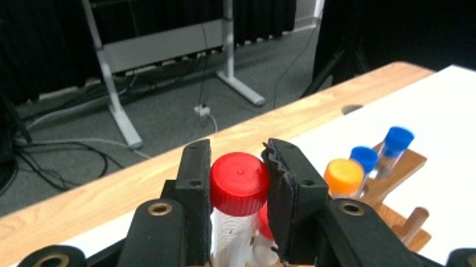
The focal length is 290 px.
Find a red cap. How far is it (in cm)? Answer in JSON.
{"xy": [239, 180], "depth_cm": 9.1}
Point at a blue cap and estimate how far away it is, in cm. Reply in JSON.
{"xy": [399, 138], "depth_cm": 19.7}
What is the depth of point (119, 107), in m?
1.599
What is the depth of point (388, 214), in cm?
27.5
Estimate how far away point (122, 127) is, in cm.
151.0
